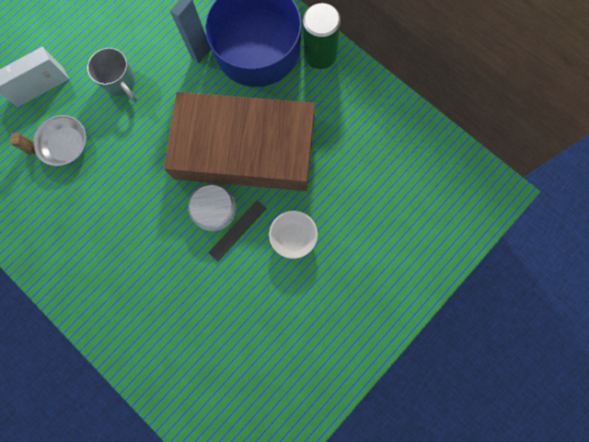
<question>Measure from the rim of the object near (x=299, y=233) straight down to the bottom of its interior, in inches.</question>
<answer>1.2 inches</answer>
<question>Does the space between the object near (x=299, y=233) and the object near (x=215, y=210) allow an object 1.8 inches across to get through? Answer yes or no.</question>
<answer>yes</answer>
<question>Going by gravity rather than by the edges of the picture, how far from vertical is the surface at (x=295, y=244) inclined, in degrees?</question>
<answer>90 deg</answer>
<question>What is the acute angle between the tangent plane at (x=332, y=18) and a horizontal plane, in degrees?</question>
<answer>1 deg</answer>
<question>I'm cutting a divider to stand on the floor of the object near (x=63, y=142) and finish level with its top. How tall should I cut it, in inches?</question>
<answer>0.8 inches</answer>
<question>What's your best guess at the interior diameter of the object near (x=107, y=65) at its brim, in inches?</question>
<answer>2.9 inches</answer>
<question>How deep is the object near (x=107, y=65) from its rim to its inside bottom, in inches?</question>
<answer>2.3 inches</answer>
